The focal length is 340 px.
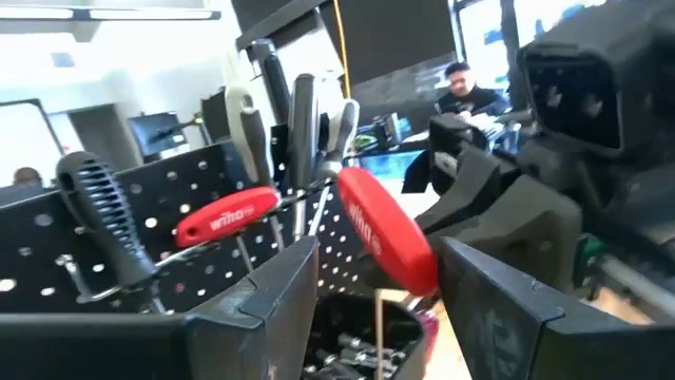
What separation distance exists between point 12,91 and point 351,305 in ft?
12.937

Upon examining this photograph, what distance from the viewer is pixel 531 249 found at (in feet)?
0.449

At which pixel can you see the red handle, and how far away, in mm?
(385, 238), 115 mm

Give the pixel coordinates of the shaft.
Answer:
(379, 336)

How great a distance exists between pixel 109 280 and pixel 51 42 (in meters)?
4.065

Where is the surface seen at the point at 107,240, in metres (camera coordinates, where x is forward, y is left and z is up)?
(0.188, 0.130, -0.026)

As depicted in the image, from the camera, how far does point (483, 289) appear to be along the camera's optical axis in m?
0.075

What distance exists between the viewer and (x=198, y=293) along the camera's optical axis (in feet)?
0.821

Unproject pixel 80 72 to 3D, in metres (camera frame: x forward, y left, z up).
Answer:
(3.218, 2.481, 1.158)

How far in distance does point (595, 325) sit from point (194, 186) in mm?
258

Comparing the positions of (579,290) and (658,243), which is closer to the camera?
(658,243)

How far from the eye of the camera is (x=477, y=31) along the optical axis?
3.235 m

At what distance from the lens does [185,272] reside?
24.4cm

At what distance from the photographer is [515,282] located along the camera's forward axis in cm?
7.1

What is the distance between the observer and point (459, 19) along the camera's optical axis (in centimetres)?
329.7

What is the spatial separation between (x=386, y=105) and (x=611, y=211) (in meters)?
3.642

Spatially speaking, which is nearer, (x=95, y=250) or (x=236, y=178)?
(x=95, y=250)

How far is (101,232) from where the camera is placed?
18.7 centimetres
